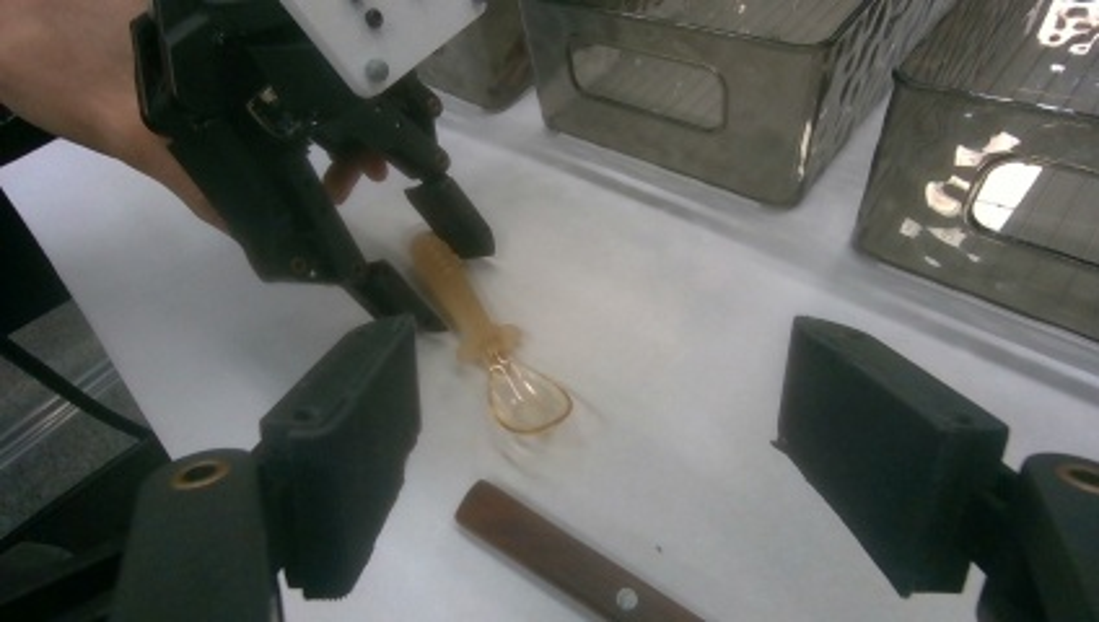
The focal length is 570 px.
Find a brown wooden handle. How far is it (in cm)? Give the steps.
Position in the image: (506, 524)
Opposite edges: (560, 590), (588, 547)
Size in pixels = √((588 − 560)² + (590 − 547)²) = 51 px
Real size ≈ 1.5 cm
Depth = focal length × real size / size in pixels = 570 × 1.5 / 51 = 16.8 cm
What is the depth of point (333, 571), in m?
0.071
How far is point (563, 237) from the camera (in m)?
0.268
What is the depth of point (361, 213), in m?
0.308
